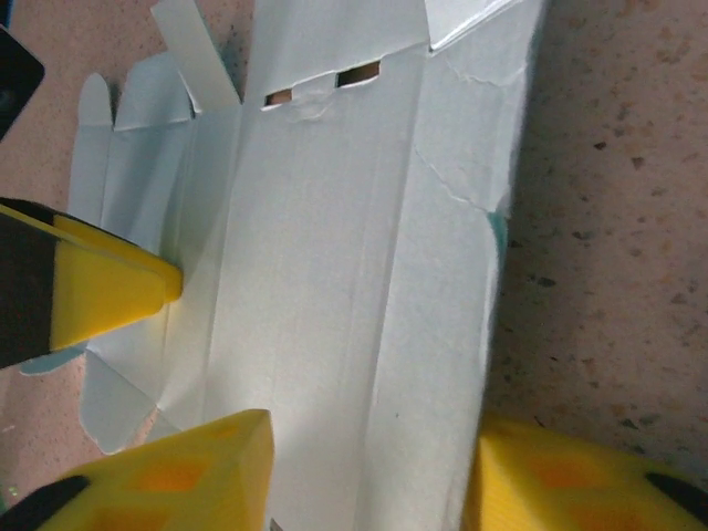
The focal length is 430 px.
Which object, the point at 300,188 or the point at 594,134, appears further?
the point at 300,188

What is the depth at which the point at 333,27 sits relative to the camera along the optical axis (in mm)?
142

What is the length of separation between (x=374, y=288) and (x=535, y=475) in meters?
0.063

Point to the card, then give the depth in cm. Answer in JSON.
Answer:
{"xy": [333, 245], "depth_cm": 13.6}

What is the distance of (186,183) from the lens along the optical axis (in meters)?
0.207

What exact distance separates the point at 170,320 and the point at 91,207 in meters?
0.133

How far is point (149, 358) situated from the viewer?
0.223m

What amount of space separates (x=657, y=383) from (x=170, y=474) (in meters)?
0.093

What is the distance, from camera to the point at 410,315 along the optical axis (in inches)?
4.13

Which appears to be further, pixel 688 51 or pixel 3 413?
pixel 3 413

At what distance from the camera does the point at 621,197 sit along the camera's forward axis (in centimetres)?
9.2

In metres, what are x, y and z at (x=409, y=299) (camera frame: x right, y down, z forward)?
(0.013, 0.007, 0.106)

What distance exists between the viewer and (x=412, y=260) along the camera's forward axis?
4.19 inches

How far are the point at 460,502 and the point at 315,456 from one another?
0.058m

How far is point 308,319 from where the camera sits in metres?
0.142

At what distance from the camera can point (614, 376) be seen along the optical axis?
91mm

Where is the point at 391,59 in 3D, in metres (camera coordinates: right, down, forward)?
(0.010, -0.059, 0.120)

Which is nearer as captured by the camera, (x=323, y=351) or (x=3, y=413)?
(x=323, y=351)
